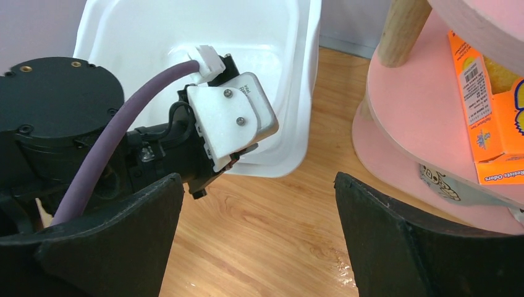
In this image, the orange box at pixel column 488, row 105 sits on the gripper's right.
The axial distance from the jaws to the orange box at pixel column 488, row 105 is 7.6 cm.
